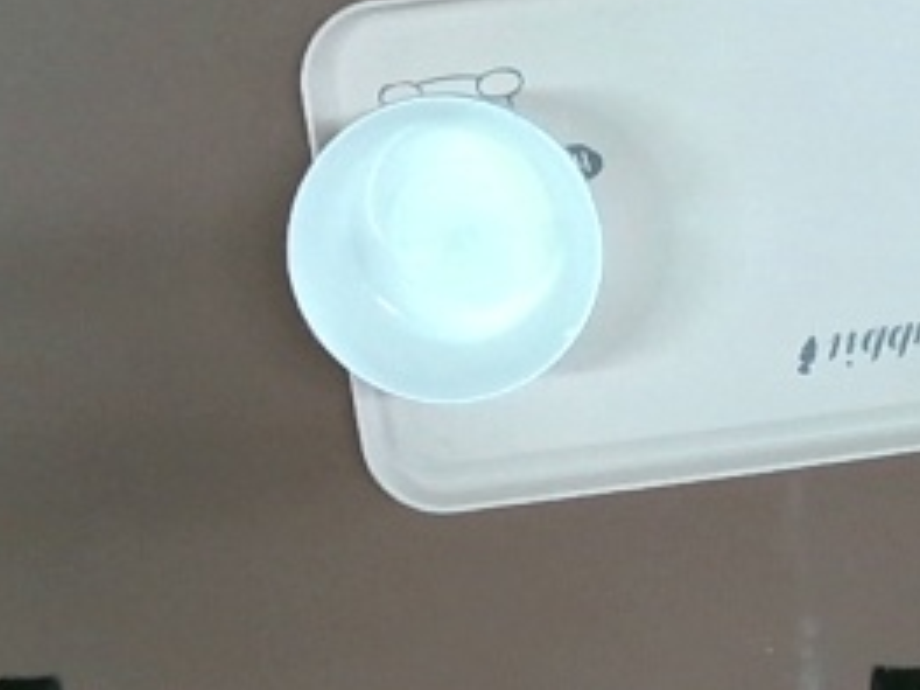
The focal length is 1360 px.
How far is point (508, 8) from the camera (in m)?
0.556
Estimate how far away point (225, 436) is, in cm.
58.5
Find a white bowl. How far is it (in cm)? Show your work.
Location: (446, 239)
Edge pixels: (288, 250), (599, 250)
Span in pixels = 599 − 288 = 311 px
Physical span ≈ 11.9 cm
Distance = focal length × physical span / span in pixels = 1360 × 11.9 / 311 = 52.0 cm
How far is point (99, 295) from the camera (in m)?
0.575
